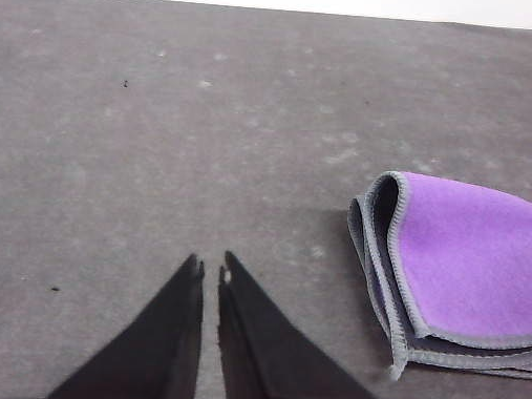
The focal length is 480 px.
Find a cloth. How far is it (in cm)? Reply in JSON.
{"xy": [464, 270], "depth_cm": 27.0}
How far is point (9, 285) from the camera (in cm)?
25.4
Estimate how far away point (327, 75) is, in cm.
52.6
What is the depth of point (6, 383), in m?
0.21
